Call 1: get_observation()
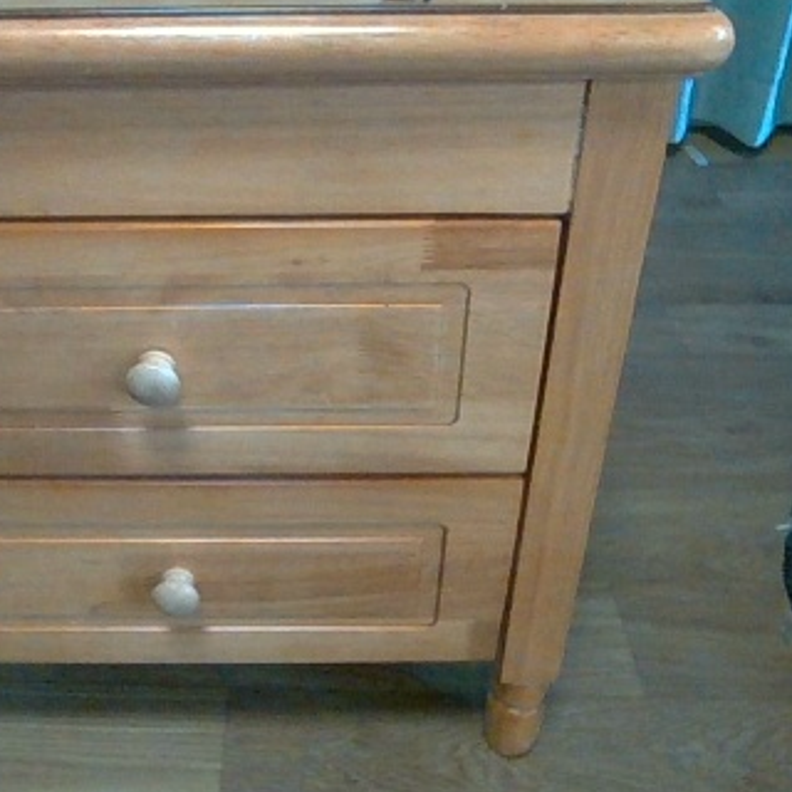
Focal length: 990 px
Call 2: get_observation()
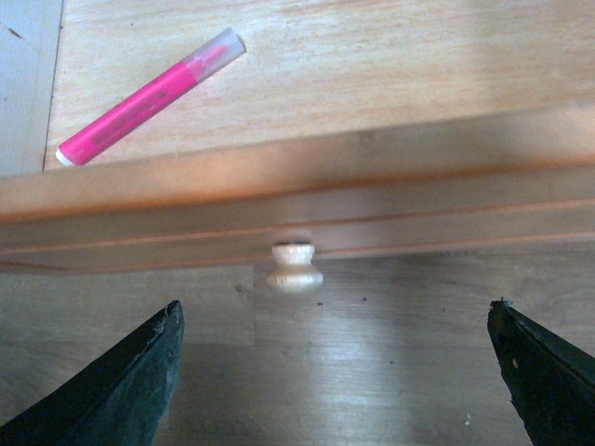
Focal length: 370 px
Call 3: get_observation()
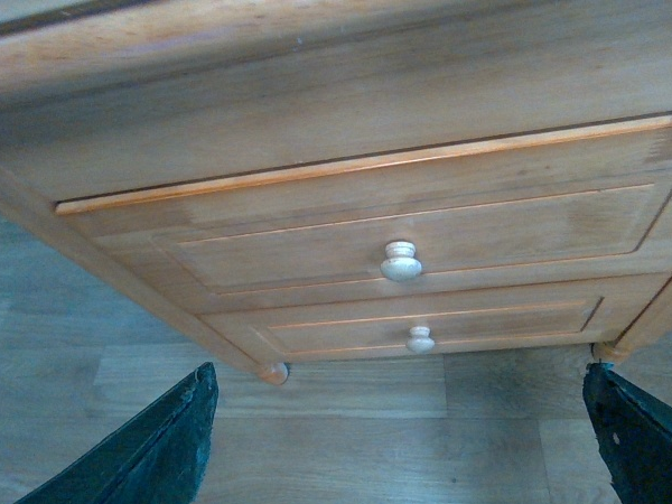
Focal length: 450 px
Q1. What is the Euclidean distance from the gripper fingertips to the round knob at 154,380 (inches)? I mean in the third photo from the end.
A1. That's about 14.1 in.

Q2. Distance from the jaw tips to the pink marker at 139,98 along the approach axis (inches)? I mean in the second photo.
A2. 6.0 in in the pointing direction.

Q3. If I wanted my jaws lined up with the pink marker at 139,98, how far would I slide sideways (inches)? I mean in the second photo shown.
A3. I'd say 4.1 in to the left.

